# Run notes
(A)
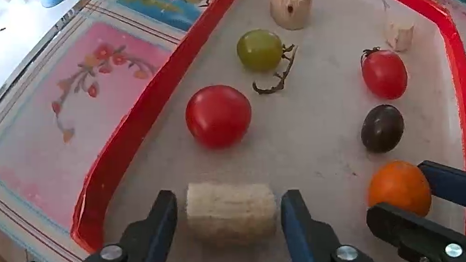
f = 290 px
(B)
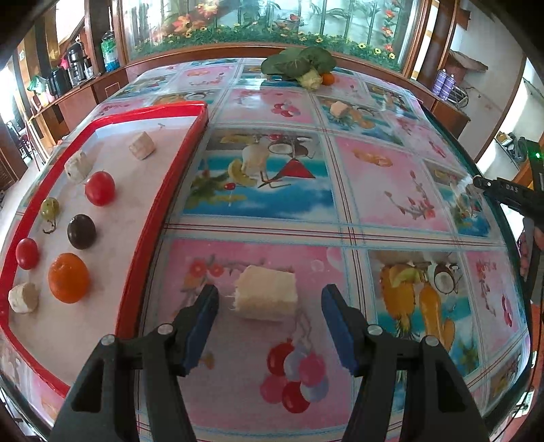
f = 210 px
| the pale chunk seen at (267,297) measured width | 1.4 inches |
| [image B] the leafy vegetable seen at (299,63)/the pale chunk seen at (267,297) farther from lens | The leafy vegetable |
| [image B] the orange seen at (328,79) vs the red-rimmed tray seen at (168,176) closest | The red-rimmed tray |
